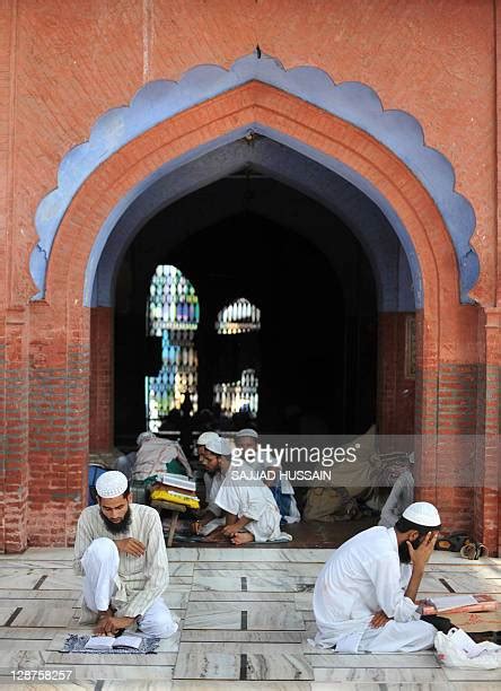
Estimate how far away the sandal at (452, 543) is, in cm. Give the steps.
Endpoints: (437, 541), (469, 541)
Actual size ~ 24.1 cm
Apparent size = 469 - 437 = 32 px
Focal length ~ 970 px
Depth = focal length * actual size / apparent size = 970 * 24.1 / 32 = 730.5 cm
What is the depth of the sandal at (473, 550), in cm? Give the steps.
Endpoints: (460, 551), (487, 552)
Actual size ~ 19.6 cm
Apparent size = sqrt((487 - 460)**2 + (552 - 551)**2) = 27 px
Depth = focal length * actual size / apparent size = 970 * 19.6 / 27 = 704.1 cm
